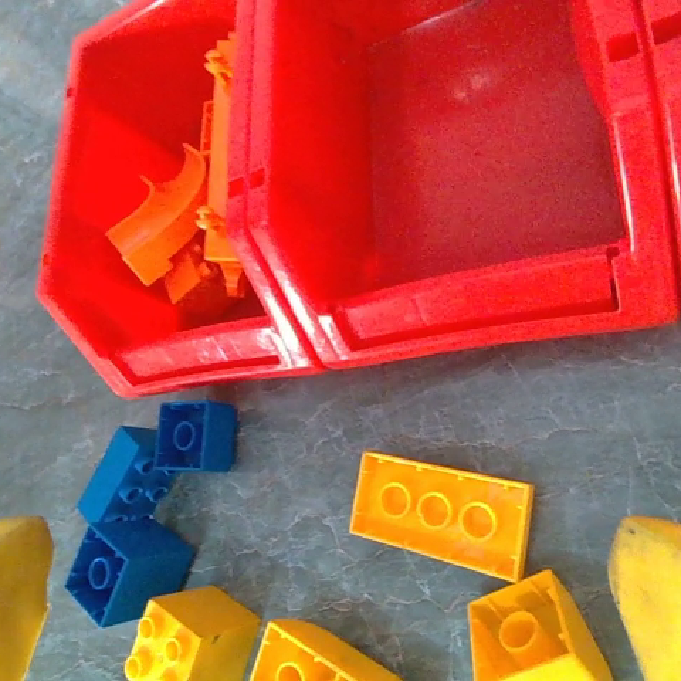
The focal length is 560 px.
**Question:** To tap the yellow lego near x=197, y=634 on the edge farthest from the gripper, which edge should the gripper aim for, right or left as seen by the camera?
A) left
B) right
**Answer:** A

**Question:** Suppose the picture is reflected across a vertical line. Would the yellow-orange lego near x=464, y=518 then sit to the left or right of the yellow lego near x=197, y=634?
A) right
B) left
**Answer:** B

**Question:** A hand reaching in from which edge of the photo is more likely to knock the blue lego near x=134, y=561, right or left?
A) right
B) left
**Answer:** B

